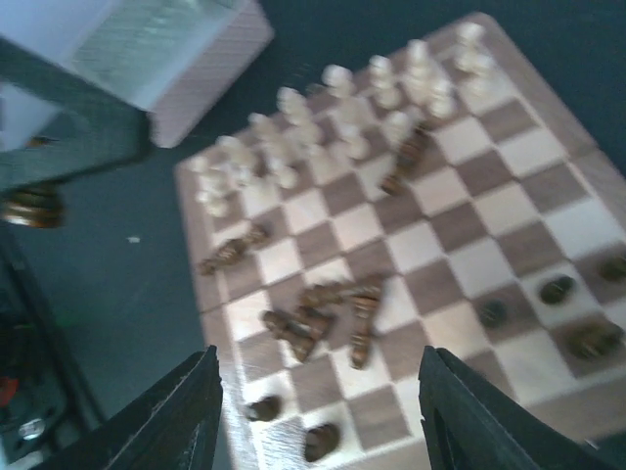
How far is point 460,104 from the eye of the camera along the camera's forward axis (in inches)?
10.90

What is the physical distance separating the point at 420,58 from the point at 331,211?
12.2 centimetres

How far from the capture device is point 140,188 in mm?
389

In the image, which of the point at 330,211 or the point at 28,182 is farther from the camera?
the point at 330,211

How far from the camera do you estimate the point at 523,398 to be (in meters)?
0.206

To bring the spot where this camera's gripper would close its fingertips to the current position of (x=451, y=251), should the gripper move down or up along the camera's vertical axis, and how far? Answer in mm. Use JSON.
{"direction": "up", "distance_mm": 24}

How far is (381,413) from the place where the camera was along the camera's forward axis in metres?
0.226

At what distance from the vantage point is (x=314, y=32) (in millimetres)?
384

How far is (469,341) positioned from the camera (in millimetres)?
223

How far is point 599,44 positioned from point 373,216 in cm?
21.7

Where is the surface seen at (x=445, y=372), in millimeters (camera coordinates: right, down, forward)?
(27, 27, 76)

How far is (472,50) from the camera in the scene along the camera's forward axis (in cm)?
27.0

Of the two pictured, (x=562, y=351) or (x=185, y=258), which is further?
(x=185, y=258)

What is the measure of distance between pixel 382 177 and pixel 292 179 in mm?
68

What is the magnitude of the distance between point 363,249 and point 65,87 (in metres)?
0.196

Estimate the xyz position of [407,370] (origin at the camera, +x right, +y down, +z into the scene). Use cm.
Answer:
(5.9, 8.1, 22.9)

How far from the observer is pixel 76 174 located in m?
0.110

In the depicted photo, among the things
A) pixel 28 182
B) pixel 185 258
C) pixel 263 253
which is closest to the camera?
pixel 28 182

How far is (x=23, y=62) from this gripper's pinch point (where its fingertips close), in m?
0.112

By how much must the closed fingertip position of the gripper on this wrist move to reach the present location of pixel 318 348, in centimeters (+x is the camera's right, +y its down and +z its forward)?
(0.3, 4.0, 15.5)

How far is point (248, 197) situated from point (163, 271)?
10.8cm

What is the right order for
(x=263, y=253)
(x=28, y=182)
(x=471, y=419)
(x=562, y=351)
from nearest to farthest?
1. (x=471, y=419)
2. (x=28, y=182)
3. (x=562, y=351)
4. (x=263, y=253)

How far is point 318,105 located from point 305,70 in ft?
0.238

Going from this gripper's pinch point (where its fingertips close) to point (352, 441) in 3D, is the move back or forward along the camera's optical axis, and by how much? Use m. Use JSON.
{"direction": "forward", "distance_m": 0.130}

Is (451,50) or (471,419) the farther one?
(451,50)

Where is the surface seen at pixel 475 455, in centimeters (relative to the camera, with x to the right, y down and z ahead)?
(2.8, 3.7, 6.4)

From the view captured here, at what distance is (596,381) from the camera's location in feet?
0.650
